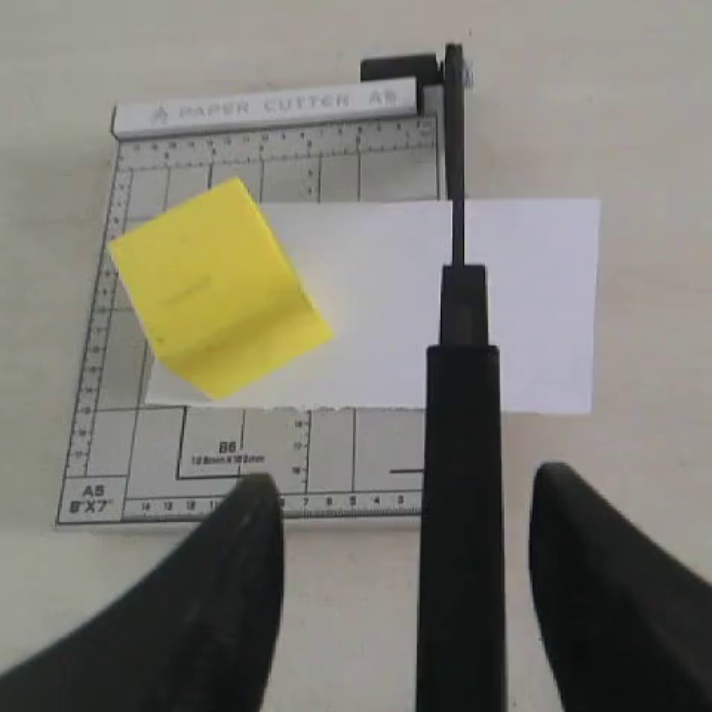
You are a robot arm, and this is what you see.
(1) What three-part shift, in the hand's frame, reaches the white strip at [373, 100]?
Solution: left 1.2 cm; up 4.7 cm; forward 31.6 cm
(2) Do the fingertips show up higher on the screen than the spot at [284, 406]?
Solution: no
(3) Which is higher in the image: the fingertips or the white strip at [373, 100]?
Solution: the white strip at [373, 100]
